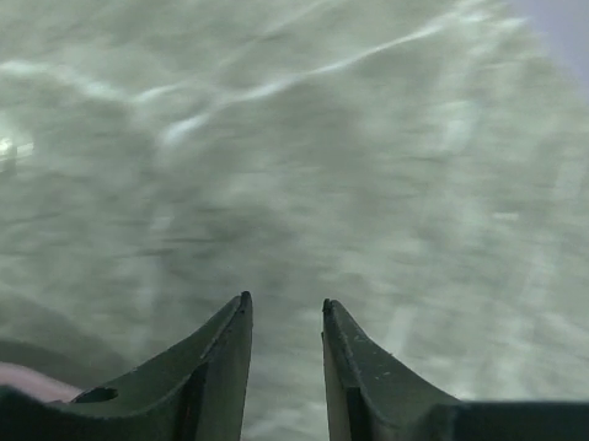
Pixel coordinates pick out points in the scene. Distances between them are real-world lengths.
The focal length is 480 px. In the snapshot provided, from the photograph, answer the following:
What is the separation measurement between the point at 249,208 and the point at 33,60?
0.293 feet

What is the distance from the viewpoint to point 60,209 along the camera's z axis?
166 mm

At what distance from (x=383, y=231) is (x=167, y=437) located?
0.597 feet

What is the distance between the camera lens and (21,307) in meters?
0.162

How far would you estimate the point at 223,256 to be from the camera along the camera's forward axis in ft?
0.637

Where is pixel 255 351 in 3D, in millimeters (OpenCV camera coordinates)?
(-17, 56, 204)

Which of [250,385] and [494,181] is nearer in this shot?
[250,385]

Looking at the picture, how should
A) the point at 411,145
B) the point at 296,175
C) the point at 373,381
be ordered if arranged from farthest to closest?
1. the point at 411,145
2. the point at 296,175
3. the point at 373,381

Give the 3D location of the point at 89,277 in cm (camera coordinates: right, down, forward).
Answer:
(-7.3, 2.0, 17.1)

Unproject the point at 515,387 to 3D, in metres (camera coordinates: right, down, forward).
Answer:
(0.139, 0.105, 0.290)

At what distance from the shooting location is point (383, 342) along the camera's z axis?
0.237 metres

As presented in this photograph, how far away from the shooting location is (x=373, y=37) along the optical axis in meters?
0.220

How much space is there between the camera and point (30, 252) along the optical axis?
6.38 inches

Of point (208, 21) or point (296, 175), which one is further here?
point (296, 175)

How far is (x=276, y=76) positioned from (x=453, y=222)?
12.1cm

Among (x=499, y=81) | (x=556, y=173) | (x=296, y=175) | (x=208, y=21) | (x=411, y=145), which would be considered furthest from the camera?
(x=556, y=173)

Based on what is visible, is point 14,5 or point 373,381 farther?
point 14,5

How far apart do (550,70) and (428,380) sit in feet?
0.627

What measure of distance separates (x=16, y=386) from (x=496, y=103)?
10.05 inches

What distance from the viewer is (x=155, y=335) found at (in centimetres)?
18.4

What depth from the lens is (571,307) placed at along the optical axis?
310 mm

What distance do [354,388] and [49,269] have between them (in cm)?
12.8

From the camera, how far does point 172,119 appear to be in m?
0.181
